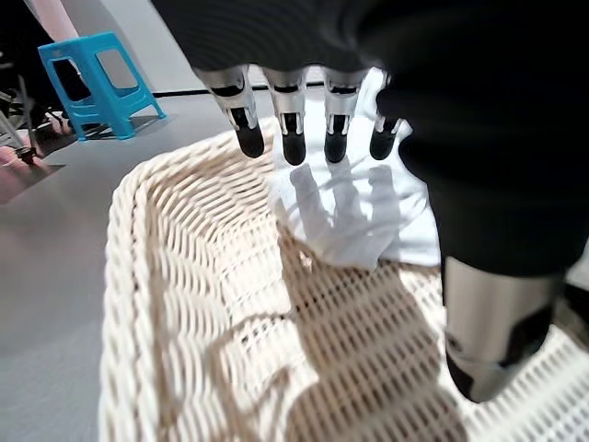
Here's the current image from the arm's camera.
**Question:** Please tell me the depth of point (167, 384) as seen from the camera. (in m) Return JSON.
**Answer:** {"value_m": 0.13}

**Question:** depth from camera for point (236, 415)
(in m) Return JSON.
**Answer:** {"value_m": 0.15}

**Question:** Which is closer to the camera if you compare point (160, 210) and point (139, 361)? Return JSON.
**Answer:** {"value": "point (139, 361)"}

